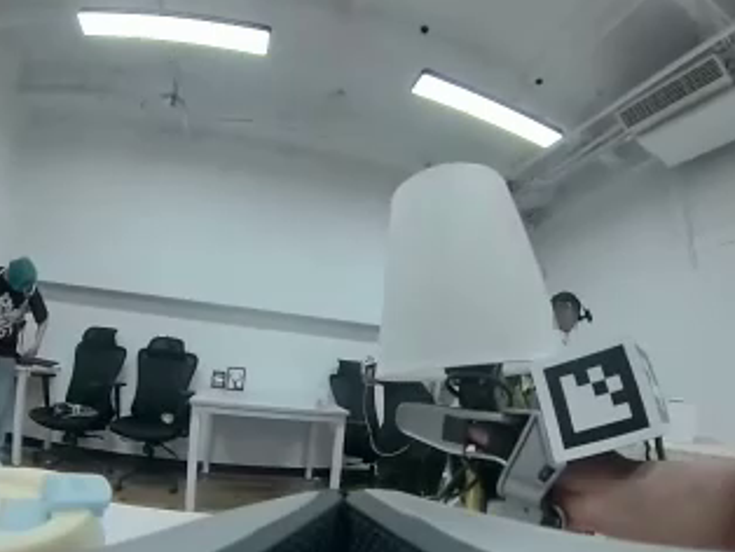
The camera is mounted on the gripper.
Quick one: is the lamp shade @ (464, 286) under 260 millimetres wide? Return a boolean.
true
